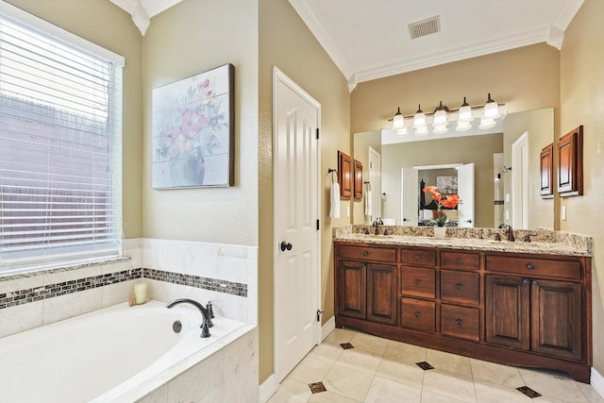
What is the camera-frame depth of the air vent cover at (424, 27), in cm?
248.4
